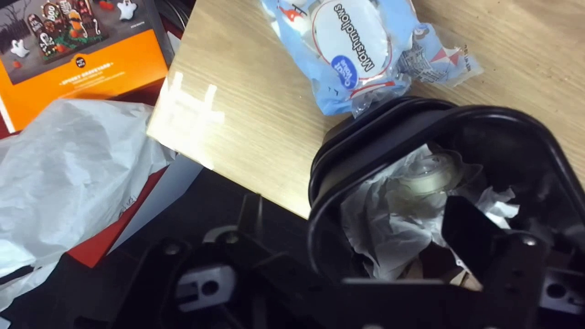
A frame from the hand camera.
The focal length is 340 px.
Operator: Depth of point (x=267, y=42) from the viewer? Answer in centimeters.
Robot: 43 centimeters.
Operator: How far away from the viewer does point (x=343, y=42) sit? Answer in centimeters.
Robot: 35 centimeters.
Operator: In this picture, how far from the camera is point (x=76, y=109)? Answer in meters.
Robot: 0.57 meters.
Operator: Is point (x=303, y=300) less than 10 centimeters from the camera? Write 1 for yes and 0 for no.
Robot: 1
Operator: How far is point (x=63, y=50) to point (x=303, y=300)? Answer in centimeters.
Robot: 71 centimeters.
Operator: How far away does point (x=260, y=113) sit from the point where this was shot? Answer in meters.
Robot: 0.46 meters.
